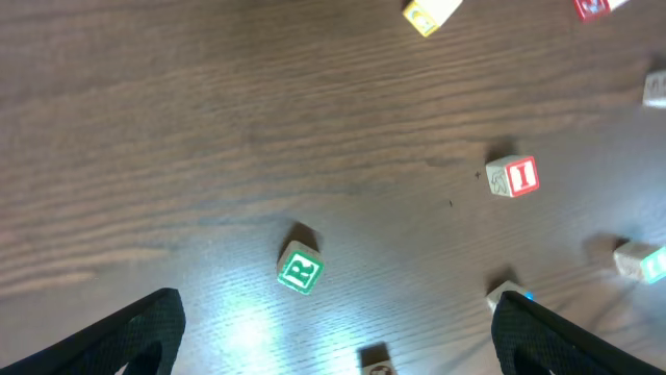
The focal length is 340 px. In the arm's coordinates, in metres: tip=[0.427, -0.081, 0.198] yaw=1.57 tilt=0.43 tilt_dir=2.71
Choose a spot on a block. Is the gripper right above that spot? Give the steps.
Block: at (510, 171)
Spot straight below the gripper: (290, 209)
Error right in the image ≈ 0.191 m
Error up in the image ≈ 0.035 m
Image right, in the arm's axes = (cos(yaw), sin(yaw)) = (cos(1.57), sin(1.57)) = (0.001, 1.000)
Image up, in the arm's axes = (-sin(yaw), cos(yaw)) = (-1.000, 0.001)
Move = error right × image right + error up × image up = 0.191 × (0.001, 1.000) + 0.035 × (-1.000, 0.001) = (-0.035, 0.191) m
New position = tip + move = (0.427, -0.081) + (-0.035, 0.191) = (0.392, 0.110) m
Distance to move = √((-0.035)² + 0.191²) = 0.194 m
Lined up (within 0.02 m)? 0.194 ≥ 0.02, so no
